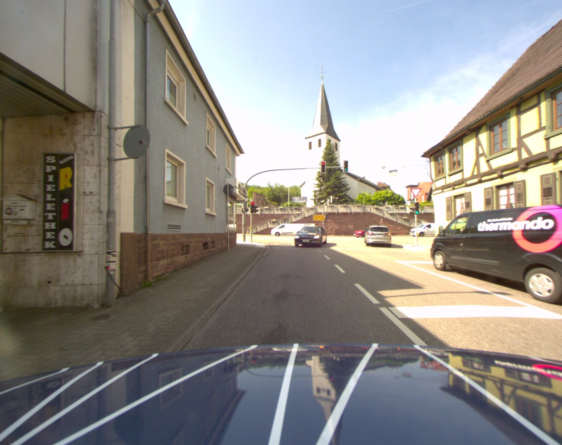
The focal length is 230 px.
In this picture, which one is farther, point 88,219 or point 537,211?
point 537,211

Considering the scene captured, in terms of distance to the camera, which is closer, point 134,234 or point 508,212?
point 134,234

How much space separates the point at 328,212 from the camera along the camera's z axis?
39798 mm

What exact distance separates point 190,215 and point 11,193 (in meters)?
4.93

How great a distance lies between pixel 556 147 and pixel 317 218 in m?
32.5

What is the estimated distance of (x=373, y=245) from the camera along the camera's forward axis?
50.7 feet

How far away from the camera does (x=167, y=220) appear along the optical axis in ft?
21.3

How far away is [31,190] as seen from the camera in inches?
137

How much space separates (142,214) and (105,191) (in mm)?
1163

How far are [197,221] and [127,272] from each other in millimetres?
4171

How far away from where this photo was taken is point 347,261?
10018 mm

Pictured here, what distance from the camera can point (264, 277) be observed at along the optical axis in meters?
7.54

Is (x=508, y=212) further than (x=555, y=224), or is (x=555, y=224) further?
(x=508, y=212)

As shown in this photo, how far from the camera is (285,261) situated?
34.0 ft

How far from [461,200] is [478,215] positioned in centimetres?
174

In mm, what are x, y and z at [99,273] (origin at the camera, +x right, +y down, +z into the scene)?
(-3059, 863, 4187)

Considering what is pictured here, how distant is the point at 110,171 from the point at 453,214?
15.6 metres

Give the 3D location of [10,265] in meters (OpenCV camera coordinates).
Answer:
(-3.59, 0.57, 3.37)

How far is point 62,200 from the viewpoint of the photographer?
11.9ft

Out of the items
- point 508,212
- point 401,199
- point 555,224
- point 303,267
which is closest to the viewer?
point 555,224

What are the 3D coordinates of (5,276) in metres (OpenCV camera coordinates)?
(-3.83, 0.75, 3.53)

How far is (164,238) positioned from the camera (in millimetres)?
6537

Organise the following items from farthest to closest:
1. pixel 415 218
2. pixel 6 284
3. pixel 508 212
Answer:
1. pixel 415 218
2. pixel 508 212
3. pixel 6 284
